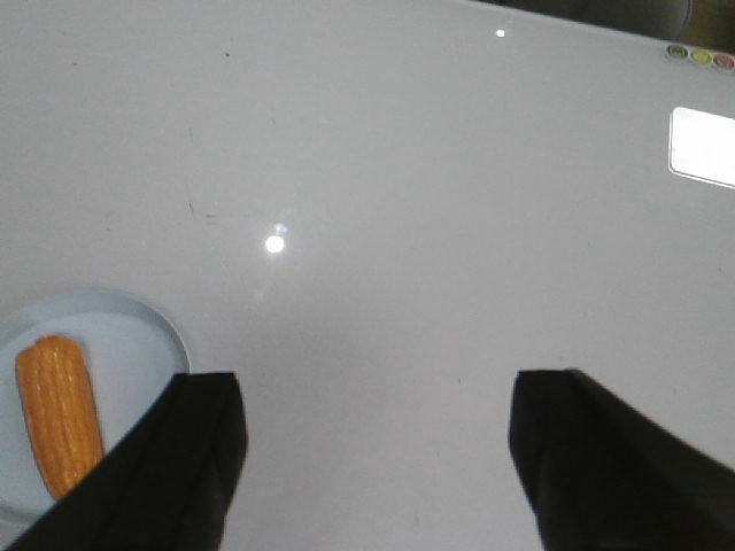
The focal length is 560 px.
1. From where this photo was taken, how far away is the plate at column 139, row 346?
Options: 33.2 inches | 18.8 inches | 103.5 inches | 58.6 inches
18.8 inches
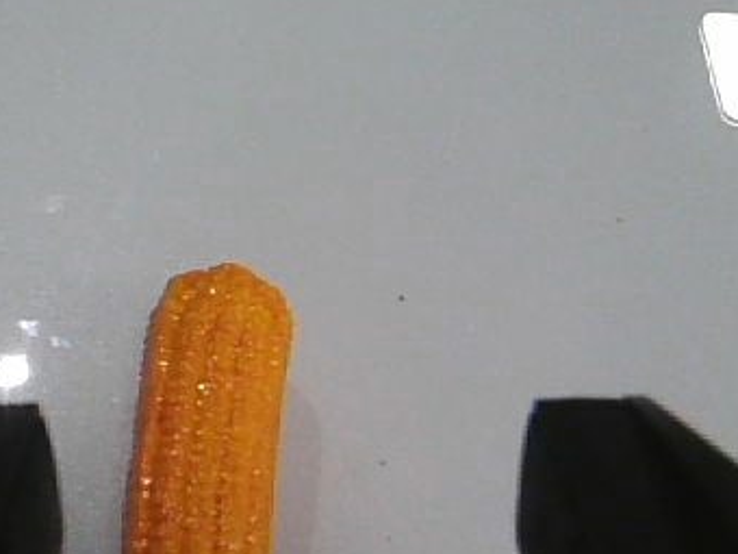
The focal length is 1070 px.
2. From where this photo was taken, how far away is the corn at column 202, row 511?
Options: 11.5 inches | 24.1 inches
11.5 inches
